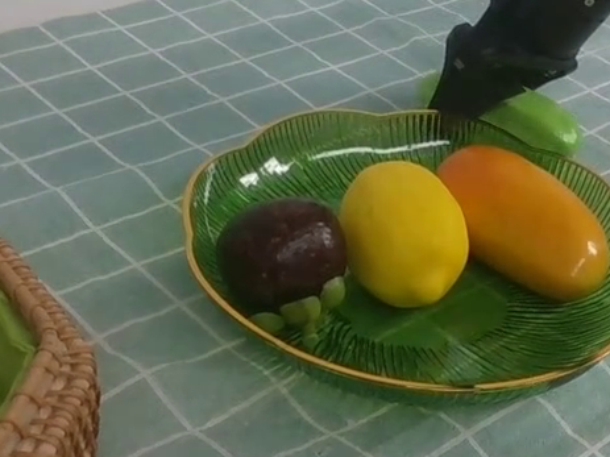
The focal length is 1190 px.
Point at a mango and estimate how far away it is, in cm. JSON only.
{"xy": [531, 225], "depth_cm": 60.3}
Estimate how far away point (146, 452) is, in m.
0.505
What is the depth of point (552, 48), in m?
0.674
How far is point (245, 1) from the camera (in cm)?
88.8
